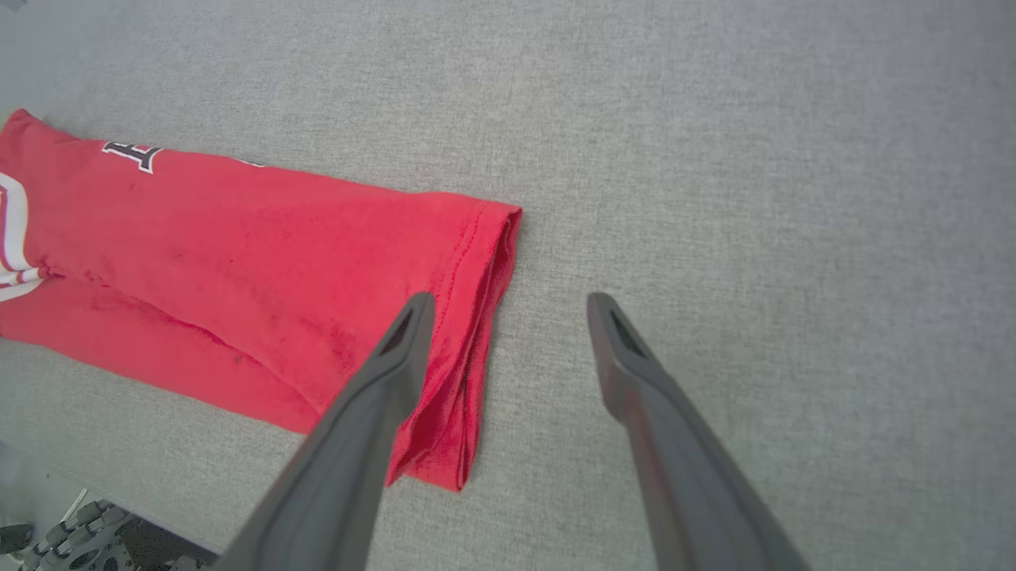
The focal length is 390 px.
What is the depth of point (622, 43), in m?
0.20
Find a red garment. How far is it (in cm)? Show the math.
Position in the image: (217, 274)
Endpoints: (216, 405), (262, 167)
Size in pixels = √((262 - 216)² + (405 - 167)²) = 242 px
True size ≈ 13.1 cm
Depth = focal length × true size / size in pixels = 390 × 13.1 / 242 = 21.1 cm
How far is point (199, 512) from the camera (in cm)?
20.0
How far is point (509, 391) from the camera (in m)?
0.17
